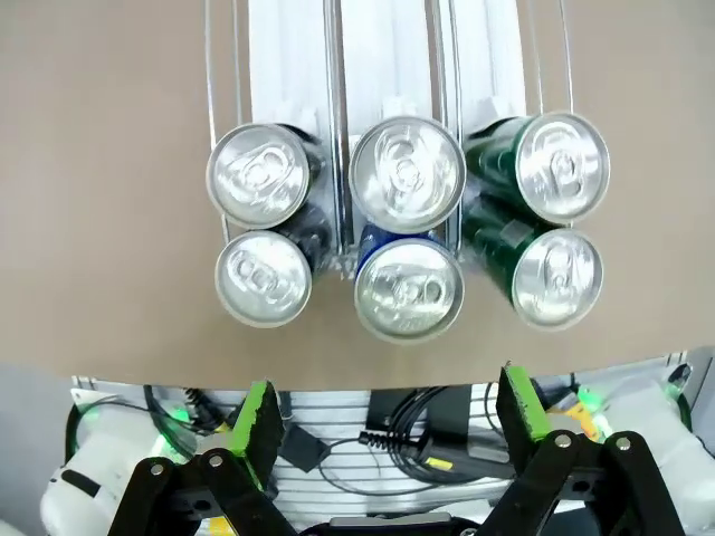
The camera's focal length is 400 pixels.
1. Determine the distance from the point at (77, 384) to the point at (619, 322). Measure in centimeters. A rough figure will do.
81 centimeters
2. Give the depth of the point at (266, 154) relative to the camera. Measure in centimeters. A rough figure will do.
19 centimeters
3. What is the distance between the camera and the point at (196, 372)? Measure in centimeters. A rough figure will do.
38 centimeters
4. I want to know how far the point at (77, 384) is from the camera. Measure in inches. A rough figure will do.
23 inches
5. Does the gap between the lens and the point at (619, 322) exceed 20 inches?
no
